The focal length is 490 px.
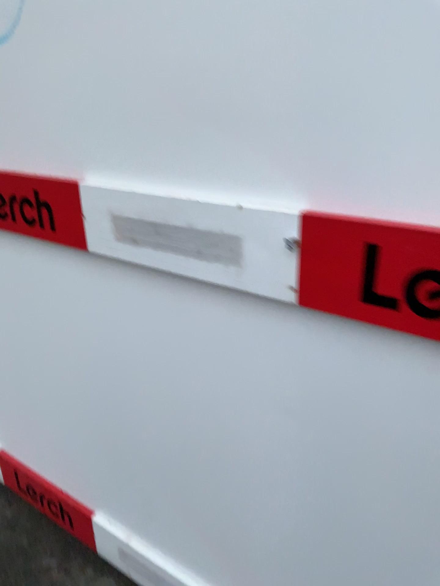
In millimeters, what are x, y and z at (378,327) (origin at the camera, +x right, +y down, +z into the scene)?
(224, 58, 690)

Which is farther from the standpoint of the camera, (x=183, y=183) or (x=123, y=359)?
(x=123, y=359)

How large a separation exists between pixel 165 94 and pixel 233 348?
17.9 inches

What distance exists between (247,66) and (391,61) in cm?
20

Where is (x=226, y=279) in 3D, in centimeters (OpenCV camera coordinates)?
(1, -1, 82)

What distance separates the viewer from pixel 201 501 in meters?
1.11

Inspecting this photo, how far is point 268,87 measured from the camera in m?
0.69

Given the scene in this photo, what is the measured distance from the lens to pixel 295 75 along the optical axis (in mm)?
657

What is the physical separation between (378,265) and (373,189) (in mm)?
100

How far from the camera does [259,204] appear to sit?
0.76m

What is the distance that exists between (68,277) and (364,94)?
79 cm

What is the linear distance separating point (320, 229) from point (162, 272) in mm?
351

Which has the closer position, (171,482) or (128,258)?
(128,258)

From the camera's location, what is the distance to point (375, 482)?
799mm

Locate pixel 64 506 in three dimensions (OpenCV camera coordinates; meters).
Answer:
(-0.48, 0.69, 1.53)

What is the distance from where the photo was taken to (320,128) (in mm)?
661

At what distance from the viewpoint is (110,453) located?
1.29 meters

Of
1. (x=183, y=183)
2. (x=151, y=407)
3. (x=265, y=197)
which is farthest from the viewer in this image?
(x=151, y=407)

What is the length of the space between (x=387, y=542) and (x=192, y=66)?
84cm

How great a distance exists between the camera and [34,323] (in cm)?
132

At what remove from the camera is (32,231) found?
115cm

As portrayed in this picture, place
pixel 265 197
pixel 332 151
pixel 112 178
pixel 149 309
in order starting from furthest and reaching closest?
pixel 149 309 → pixel 112 178 → pixel 265 197 → pixel 332 151

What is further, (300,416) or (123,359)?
(123,359)
